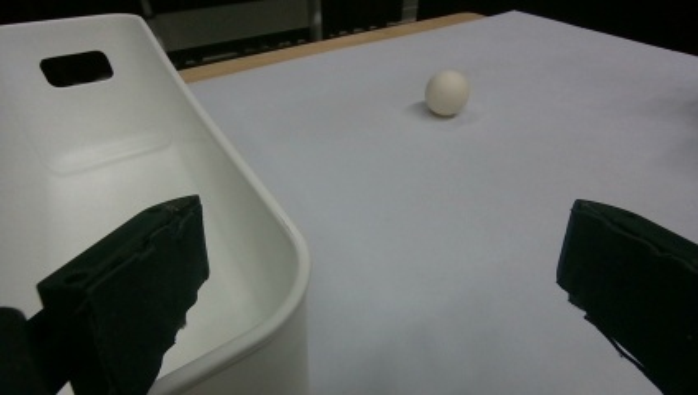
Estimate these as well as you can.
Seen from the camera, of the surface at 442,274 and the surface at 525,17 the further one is the surface at 525,17.
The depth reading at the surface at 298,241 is 9 centimetres.
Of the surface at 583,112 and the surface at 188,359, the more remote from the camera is the surface at 583,112.
